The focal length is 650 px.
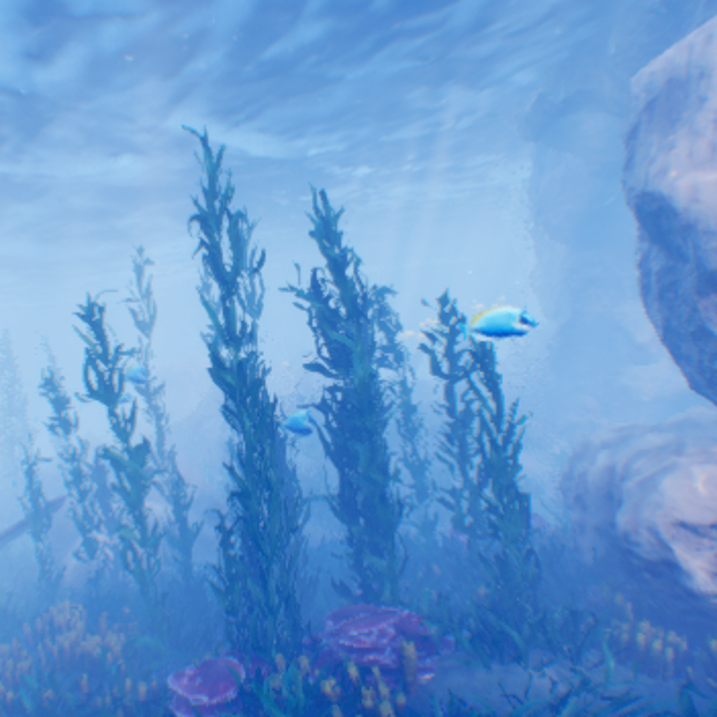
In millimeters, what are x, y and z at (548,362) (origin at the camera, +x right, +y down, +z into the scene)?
(8028, 180, 30118)

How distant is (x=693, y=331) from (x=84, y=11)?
1222cm

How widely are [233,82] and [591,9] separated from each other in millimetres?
8980

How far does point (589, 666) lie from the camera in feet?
29.9

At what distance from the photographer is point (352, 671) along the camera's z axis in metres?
8.18

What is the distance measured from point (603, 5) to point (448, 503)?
12.9m

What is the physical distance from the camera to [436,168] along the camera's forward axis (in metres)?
31.3

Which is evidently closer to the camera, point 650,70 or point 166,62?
point 650,70

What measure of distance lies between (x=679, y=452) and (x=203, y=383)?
32546mm

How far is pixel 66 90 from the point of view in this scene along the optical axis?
15.4 metres

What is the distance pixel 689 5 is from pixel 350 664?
48.3 ft

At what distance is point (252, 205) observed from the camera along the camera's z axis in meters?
32.3

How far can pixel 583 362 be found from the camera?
95.0ft

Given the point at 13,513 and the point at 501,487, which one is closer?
the point at 501,487

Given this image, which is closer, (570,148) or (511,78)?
(511,78)

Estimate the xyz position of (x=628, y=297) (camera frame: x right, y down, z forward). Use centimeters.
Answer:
(1057, -247, 2817)

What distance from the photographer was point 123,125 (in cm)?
1845

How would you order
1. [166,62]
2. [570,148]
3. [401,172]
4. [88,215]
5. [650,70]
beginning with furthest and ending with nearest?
[401,172], [88,215], [570,148], [166,62], [650,70]

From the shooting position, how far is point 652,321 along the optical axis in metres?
12.3

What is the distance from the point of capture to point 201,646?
462 inches

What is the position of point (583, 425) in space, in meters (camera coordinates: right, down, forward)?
(8.11, 2.52, 25.78)

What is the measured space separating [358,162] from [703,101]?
1741cm

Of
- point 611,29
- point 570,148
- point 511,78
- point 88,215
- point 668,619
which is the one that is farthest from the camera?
point 88,215
